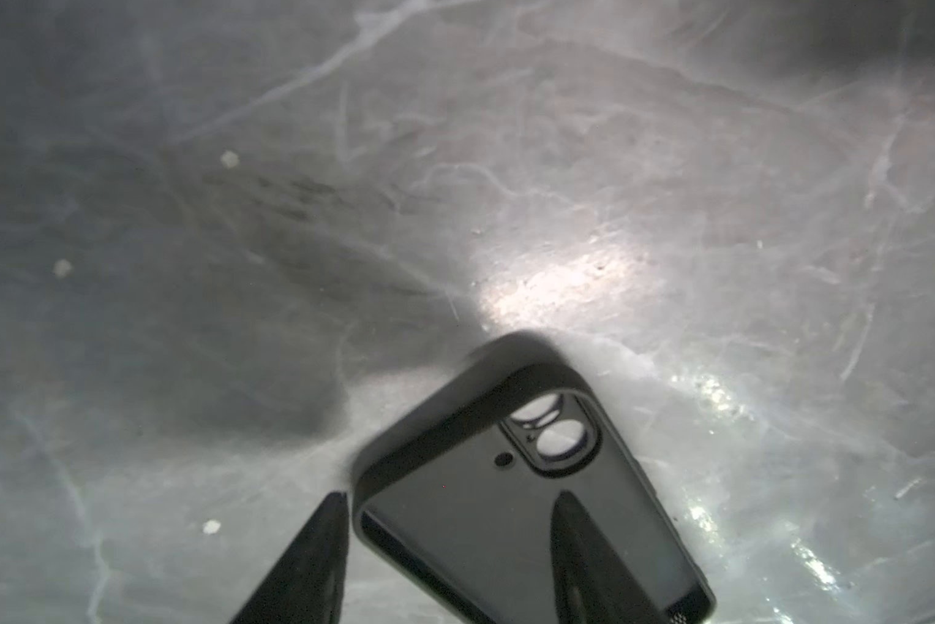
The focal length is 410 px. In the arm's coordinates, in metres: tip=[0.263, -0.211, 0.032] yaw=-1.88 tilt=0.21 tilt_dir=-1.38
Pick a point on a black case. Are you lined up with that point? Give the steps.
Black case: at (449, 513)
Spot straight below the gripper: (438, 461)
Offset right in the picture ≈ 0.004 m
Offset up in the picture ≈ -0.025 m
Picture right, in the arm's axes = (cos(yaw), sin(yaw)) = (cos(-1.88), sin(-1.88)) = (-0.304, -0.953)
Picture up, in the arm's axes = (-sin(yaw), cos(yaw)) = (0.953, -0.304)
Move = offset right × picture right + offset up × picture up = 0.004 × (-0.304, -0.953) + (-0.025) × (0.953, -0.304) = (-0.025, 0.004) m
Target = tip + move = (0.263, -0.211) + (-0.025, 0.004) = (0.238, -0.207) m
Length of the move = √((-0.025)² + 0.004²) = 0.025 m
Lined up (within 0.02 m)? 0.025 ≥ 0.02, so no
